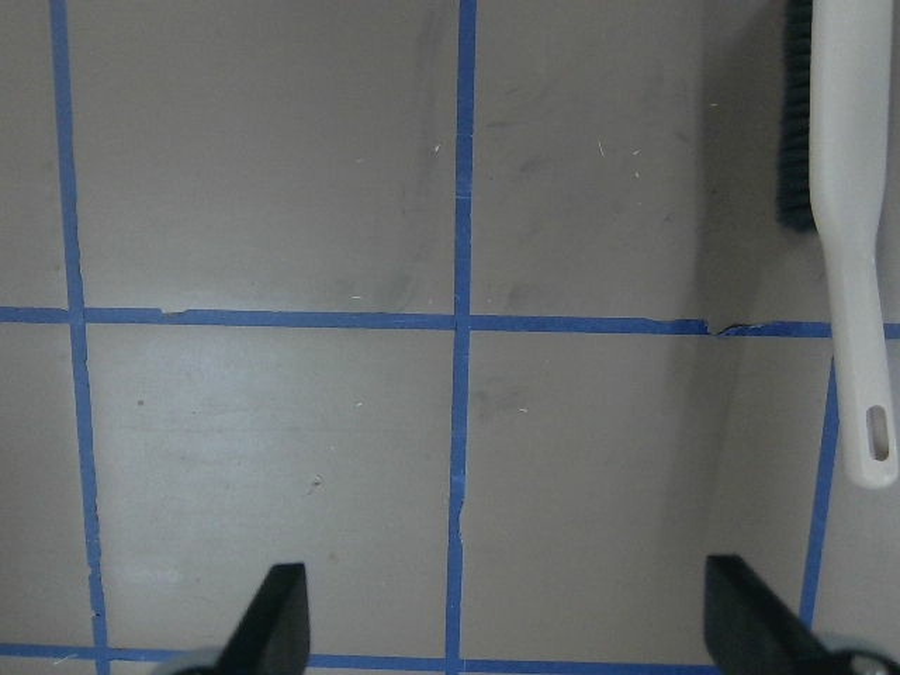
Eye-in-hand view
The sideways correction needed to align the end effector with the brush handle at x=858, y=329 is 196 mm right.
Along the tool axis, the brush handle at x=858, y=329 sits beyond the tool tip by 184 mm.
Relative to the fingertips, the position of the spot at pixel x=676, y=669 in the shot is lower.
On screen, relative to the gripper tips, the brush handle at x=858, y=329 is higher.
